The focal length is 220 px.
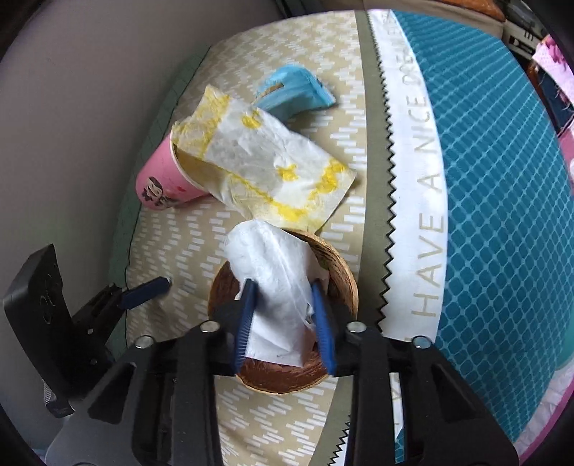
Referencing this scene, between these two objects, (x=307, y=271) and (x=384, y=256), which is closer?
(x=307, y=271)

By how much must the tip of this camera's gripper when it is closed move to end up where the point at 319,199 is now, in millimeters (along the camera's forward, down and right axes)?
(29, -60, 26)

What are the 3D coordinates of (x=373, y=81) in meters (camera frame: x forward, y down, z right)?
(0.166, -0.146, 0.088)

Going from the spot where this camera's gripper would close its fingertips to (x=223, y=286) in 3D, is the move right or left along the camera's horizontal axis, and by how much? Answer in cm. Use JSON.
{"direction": "left", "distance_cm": 4.3}

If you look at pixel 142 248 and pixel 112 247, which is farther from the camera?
pixel 112 247

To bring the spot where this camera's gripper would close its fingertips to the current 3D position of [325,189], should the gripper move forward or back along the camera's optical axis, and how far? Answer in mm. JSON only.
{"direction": "forward", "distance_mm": 25}

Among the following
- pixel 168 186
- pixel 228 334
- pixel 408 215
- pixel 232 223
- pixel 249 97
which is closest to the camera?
pixel 228 334

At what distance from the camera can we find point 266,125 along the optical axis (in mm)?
147

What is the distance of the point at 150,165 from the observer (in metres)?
0.165

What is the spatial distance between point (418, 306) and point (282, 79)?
205 mm

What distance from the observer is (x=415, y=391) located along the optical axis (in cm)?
4.6

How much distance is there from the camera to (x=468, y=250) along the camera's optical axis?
113 millimetres

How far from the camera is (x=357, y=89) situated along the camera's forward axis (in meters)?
0.170

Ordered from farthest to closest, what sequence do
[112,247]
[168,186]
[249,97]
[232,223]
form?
[112,247] > [249,97] > [232,223] > [168,186]

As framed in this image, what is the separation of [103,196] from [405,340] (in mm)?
457

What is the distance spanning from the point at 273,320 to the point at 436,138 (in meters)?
0.180

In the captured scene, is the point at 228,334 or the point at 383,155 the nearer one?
the point at 228,334

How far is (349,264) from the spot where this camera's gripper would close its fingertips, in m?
0.050

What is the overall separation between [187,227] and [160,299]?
0.290 feet

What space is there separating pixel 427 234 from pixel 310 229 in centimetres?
8.5

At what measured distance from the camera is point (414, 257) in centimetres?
12.9

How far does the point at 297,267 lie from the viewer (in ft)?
0.366

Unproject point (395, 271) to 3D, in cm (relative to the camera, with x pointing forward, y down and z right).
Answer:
(13.2, 2.7, 7.5)

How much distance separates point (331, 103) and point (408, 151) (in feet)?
0.260

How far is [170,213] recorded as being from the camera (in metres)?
0.229

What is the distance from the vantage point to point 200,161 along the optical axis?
0.495 feet

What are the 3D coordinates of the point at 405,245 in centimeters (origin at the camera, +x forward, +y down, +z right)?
(13.3, 1.0, 8.3)
